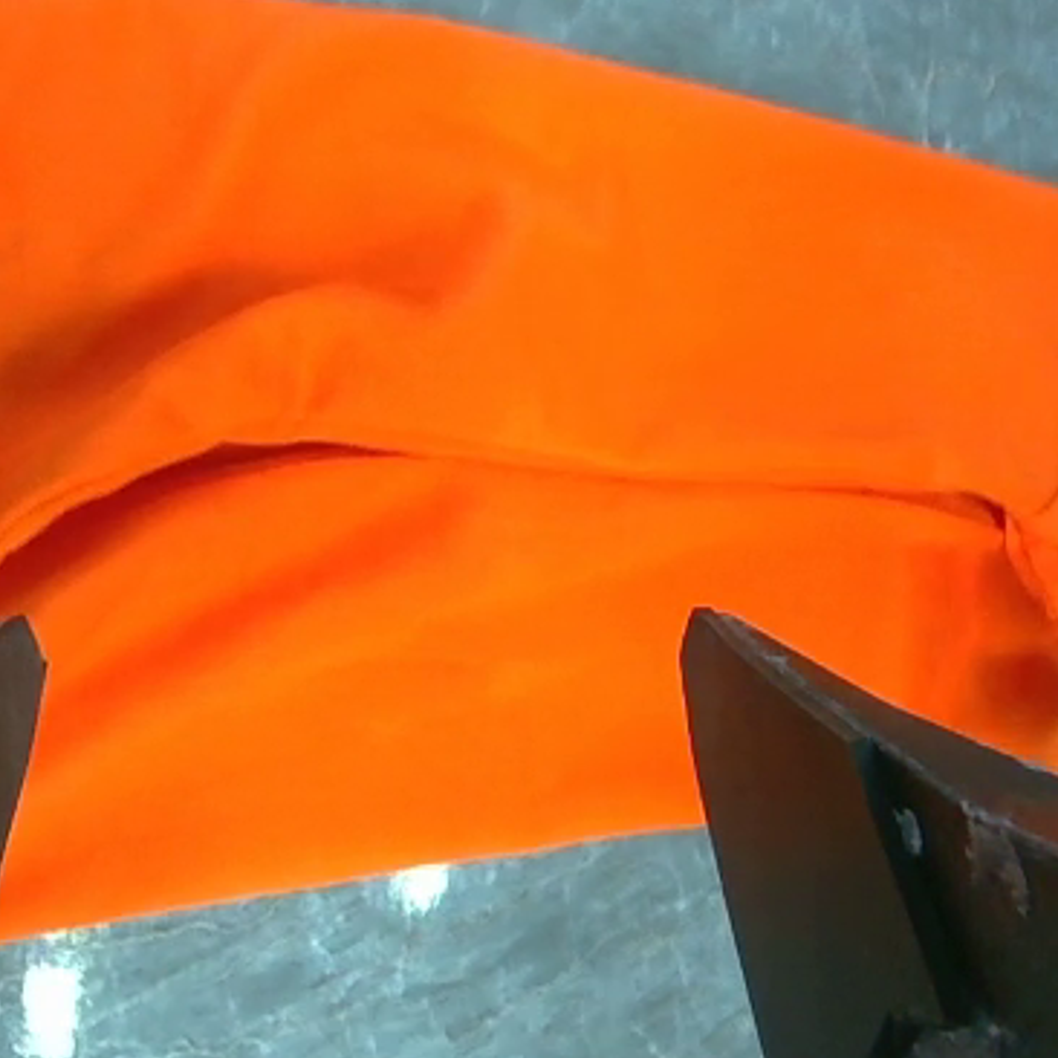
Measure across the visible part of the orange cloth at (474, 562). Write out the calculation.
True size ≈ 20.5 cm
Edges: (454, 857), (512, 41)
Size in the image = √((512 − 454)² + (857 − 41)²) = 818 px
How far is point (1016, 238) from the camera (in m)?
0.372
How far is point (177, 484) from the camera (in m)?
0.241
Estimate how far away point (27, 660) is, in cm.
14.5
